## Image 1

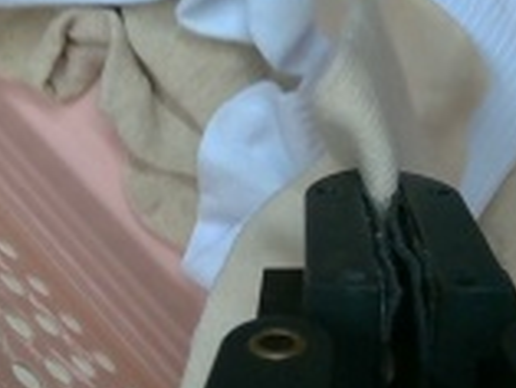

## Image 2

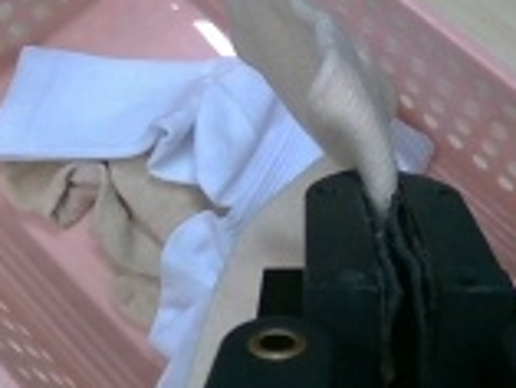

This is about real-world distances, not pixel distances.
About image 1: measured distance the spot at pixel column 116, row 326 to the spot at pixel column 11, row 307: 4.8 cm
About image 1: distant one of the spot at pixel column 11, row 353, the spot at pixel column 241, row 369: the spot at pixel column 11, row 353
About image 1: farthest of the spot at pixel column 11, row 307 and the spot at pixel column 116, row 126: the spot at pixel column 116, row 126
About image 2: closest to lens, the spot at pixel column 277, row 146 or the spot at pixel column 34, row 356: the spot at pixel column 34, row 356
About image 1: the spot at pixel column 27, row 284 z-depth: 20.7 cm
